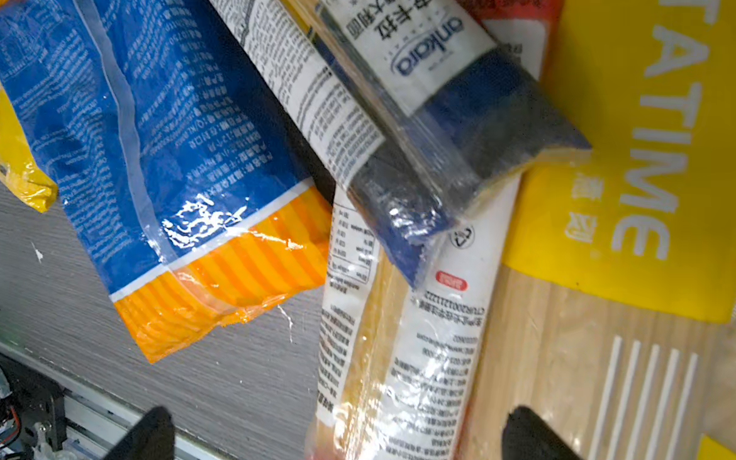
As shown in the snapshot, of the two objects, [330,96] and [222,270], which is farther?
[222,270]

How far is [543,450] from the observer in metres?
0.083

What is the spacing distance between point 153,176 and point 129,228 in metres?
0.033

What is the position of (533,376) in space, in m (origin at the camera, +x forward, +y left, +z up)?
(0.165, -0.060, -0.049)

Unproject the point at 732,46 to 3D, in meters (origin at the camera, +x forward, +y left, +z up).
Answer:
(0.129, -0.109, 0.052)

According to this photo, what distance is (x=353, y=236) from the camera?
197mm

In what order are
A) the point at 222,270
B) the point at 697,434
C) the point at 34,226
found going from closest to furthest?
the point at 697,434 < the point at 222,270 < the point at 34,226

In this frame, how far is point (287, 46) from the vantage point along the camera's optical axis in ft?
0.529

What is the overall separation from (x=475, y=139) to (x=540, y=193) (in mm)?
39

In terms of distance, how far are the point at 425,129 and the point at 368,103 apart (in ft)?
0.077

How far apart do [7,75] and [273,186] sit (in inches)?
8.40

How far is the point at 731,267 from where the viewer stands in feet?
0.459

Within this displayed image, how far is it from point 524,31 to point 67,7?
25.1 cm

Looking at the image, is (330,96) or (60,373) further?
(60,373)

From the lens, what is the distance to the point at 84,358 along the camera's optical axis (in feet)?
1.217

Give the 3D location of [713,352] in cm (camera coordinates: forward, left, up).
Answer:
(14.6, -10.9, -3.5)

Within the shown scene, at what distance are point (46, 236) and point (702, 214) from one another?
44.7 centimetres

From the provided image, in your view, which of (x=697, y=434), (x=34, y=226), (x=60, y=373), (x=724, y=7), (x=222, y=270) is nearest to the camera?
(x=724, y=7)

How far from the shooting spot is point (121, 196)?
221 mm

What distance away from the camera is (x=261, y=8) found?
0.541 ft

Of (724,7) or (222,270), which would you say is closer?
(724,7)

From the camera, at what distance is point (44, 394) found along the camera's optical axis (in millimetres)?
390

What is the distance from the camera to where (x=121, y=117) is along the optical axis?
22.5cm
